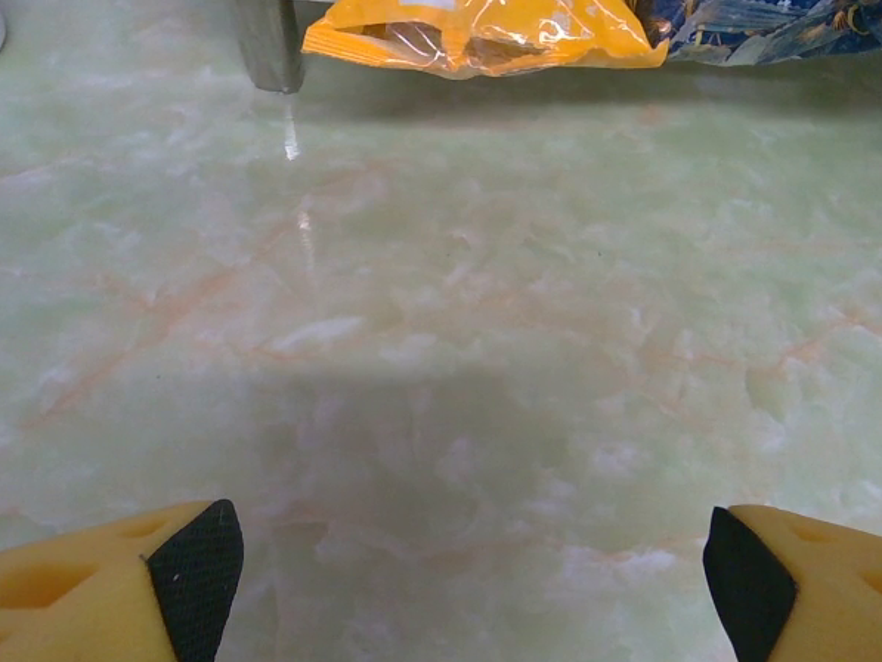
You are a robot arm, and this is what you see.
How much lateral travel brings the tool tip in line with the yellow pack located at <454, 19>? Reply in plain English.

In the left-right direction, the yellow pack located at <454, 19> is displaced from the claw by 0.6 cm to the left.

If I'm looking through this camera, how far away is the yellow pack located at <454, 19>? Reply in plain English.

The z-distance from the camera to the yellow pack located at <454, 19> is 14.1 cm.

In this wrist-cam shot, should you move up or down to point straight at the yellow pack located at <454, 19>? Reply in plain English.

In the camera picture, the vertical way to aim at the yellow pack located at <454, 19> is up.

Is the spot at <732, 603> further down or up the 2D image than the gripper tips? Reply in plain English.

In the 2D image, the spot at <732, 603> appears further down.

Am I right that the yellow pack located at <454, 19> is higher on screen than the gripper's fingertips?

Yes.

